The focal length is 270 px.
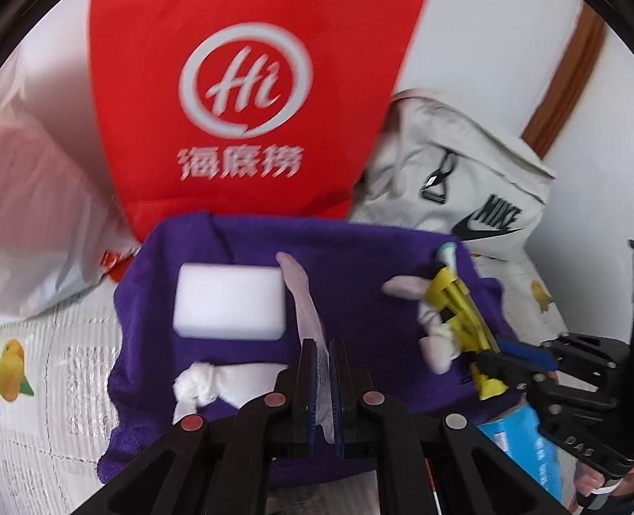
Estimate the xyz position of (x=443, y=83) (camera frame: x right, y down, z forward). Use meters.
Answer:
(0.188, -0.269, 0.308)

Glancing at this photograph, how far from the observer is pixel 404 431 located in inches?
2.34

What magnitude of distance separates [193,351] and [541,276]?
70.7cm

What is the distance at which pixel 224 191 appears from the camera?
212 mm

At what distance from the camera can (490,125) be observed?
0.827ft

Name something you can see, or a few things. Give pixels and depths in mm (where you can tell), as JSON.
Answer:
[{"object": "knotted white cloth", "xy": [199, 383], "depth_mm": 149}, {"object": "thin translucent bubble-wrap sheet", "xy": [304, 298]}, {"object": "white sponge block", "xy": [230, 301], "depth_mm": 178}, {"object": "purple towel", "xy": [369, 255], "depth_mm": 277}]

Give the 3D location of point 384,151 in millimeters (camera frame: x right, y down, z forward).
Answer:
(75, -120, 278)

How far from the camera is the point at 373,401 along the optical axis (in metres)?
0.073

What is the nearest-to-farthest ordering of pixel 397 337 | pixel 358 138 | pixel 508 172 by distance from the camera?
pixel 358 138 → pixel 397 337 → pixel 508 172

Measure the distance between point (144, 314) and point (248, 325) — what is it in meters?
0.078

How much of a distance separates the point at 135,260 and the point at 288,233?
0.455 feet

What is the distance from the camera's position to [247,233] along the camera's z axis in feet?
0.768

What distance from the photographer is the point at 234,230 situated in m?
0.229

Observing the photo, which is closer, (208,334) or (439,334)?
(208,334)

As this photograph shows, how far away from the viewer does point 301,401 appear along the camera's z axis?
0.247ft

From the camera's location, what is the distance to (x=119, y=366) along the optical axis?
130 mm

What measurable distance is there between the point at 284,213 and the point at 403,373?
182mm

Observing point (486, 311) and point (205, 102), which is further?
point (486, 311)
